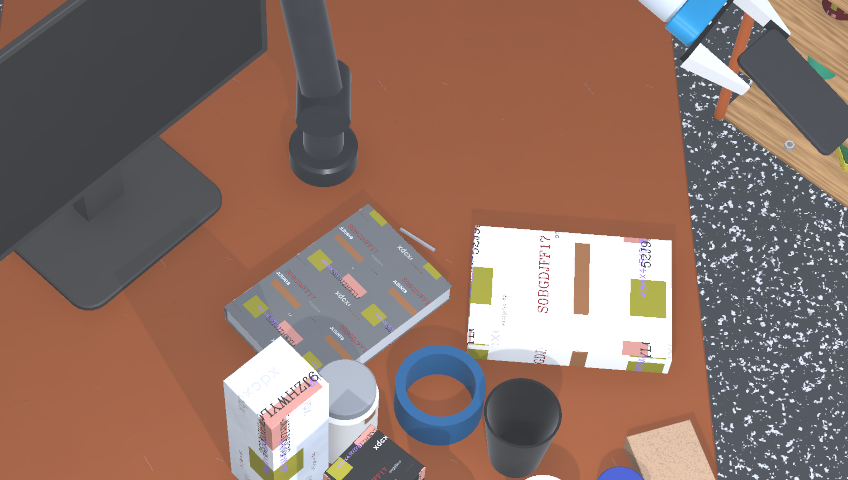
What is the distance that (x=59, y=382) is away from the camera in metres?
2.09

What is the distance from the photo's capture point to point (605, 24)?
238.8 centimetres

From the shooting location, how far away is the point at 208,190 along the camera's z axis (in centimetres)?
222.1

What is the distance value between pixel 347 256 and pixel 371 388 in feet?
0.78

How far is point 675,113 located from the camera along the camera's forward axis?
2.32 meters

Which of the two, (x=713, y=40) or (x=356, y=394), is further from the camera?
(x=713, y=40)

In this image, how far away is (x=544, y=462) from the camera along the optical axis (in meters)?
2.07

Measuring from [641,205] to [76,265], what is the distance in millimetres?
656

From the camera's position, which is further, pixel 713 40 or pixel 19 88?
pixel 713 40

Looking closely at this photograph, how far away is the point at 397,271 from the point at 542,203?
206mm

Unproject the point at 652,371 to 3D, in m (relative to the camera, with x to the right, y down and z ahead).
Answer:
(0.254, 0.146, 2.132)

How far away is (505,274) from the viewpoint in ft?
7.06

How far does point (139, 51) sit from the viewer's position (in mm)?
2022

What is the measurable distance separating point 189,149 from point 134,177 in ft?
0.25

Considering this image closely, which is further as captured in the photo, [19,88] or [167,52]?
[167,52]

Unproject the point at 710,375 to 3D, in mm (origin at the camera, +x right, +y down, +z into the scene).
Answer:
(473, 224, 3168)

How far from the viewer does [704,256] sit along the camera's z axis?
3.29 metres
